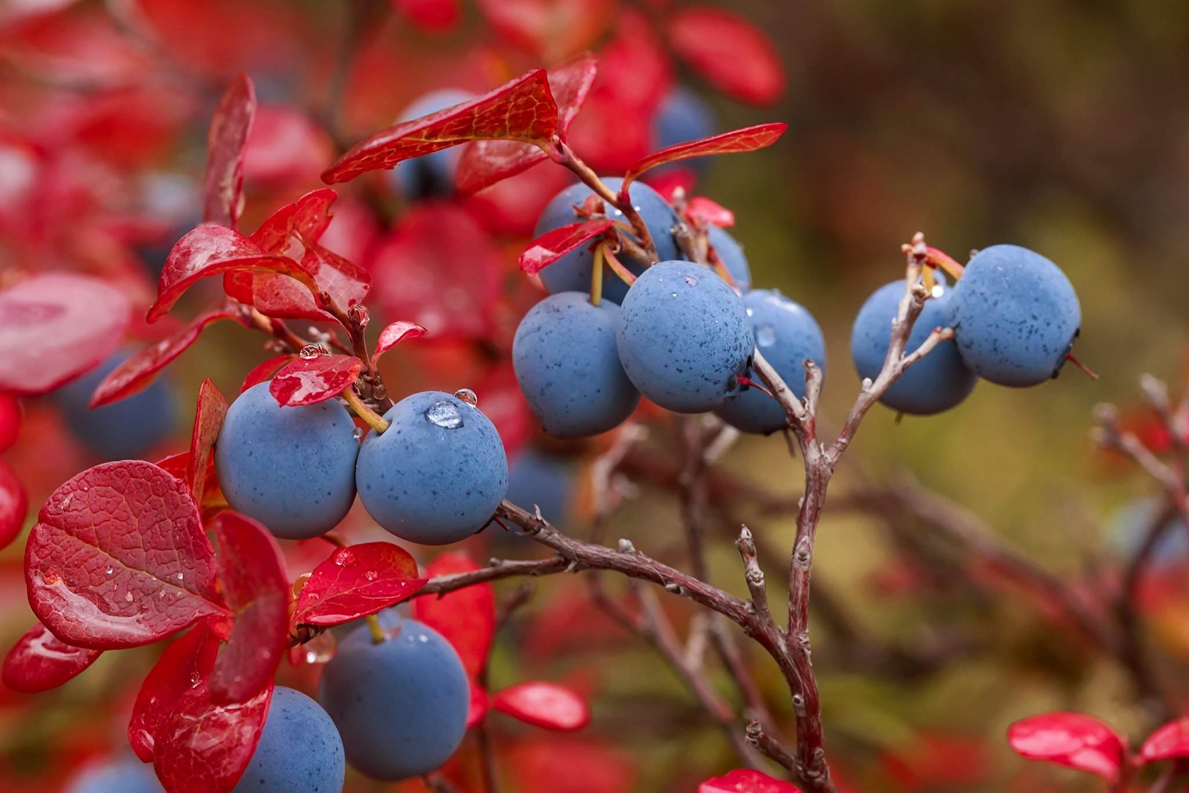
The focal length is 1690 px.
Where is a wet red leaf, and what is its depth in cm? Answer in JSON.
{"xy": [458, 126], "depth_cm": 9.2}
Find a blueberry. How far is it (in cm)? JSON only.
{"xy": [396, 700], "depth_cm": 10.2}
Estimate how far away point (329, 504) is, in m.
0.09
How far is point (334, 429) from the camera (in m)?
0.09
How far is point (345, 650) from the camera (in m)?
0.10
